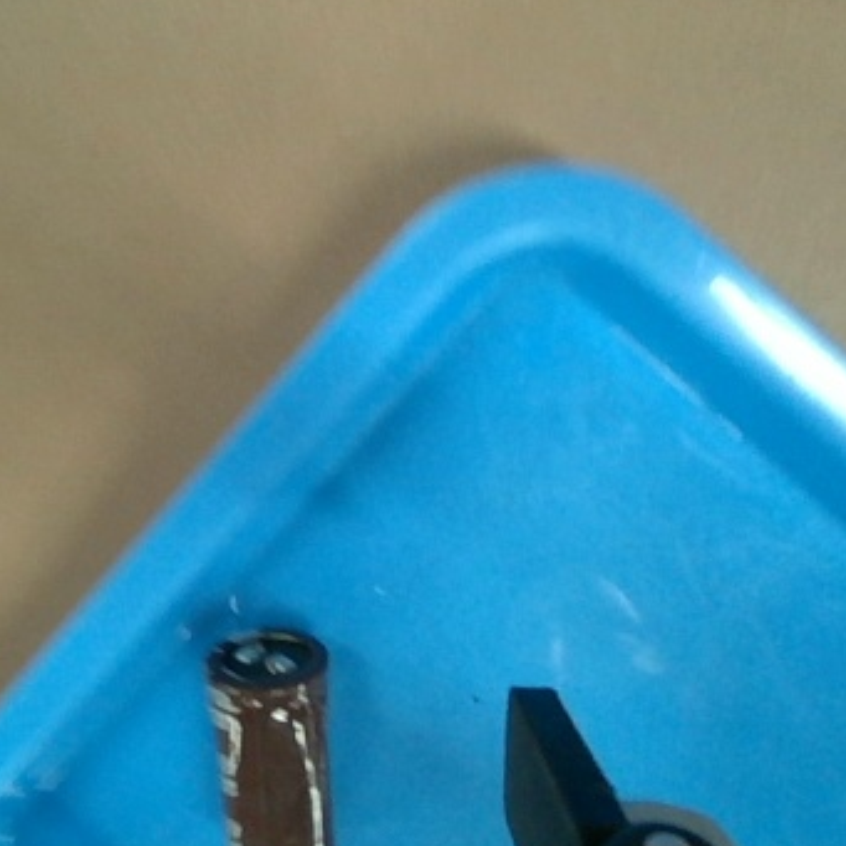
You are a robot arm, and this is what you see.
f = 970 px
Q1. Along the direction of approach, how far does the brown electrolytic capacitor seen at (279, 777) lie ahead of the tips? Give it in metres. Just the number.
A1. 0.05

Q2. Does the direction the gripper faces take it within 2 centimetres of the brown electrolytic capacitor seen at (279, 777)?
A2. no

